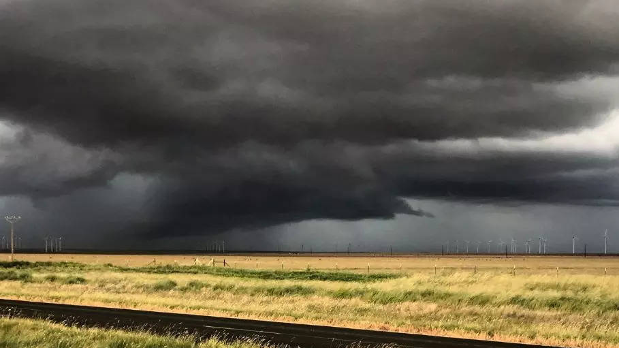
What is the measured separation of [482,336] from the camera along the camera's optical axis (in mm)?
23820

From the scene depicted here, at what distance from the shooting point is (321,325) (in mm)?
26134

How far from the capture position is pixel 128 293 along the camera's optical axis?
149 feet

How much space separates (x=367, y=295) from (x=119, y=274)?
3461 centimetres

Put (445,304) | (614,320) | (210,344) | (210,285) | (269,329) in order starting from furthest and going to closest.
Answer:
(210,285) > (445,304) > (614,320) > (269,329) > (210,344)

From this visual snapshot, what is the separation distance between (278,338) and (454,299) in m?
19.2

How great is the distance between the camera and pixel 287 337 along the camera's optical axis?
71.3 feet

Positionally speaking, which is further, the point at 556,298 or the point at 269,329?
the point at 556,298

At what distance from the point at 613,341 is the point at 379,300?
17.2 metres

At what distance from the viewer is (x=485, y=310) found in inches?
1320

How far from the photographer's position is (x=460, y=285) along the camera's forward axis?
4505cm

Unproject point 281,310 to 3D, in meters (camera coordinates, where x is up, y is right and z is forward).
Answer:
(-7.52, -1.54, 32.59)

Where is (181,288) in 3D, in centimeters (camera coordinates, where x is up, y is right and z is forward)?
(-934, -1044, 4830)

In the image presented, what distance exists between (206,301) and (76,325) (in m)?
16.9

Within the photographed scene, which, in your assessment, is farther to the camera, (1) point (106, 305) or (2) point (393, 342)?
(1) point (106, 305)

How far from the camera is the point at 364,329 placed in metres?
25.1

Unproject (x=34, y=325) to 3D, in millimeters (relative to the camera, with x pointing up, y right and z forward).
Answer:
(-5143, -9306, 19951)

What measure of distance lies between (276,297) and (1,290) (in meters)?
21.0

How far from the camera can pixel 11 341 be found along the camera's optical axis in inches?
691

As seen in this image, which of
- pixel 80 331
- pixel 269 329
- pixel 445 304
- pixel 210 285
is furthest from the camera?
pixel 210 285

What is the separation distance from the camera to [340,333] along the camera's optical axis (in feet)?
77.5

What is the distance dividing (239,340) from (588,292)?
92.0 ft
